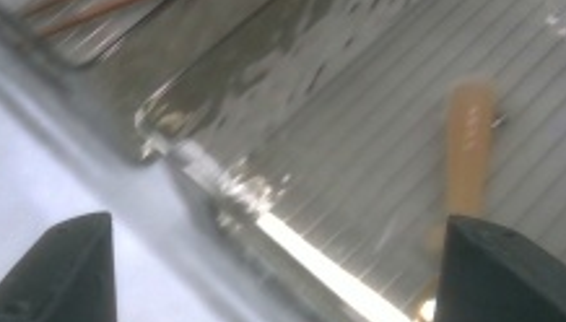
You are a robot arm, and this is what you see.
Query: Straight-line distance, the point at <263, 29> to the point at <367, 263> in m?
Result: ~0.10 m
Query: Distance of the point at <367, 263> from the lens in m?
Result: ~0.24 m
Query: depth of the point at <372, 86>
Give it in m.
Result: ~0.29 m
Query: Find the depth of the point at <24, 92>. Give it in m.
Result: ~0.31 m
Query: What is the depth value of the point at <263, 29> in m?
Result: ~0.22 m
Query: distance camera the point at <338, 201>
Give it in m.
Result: ~0.26 m
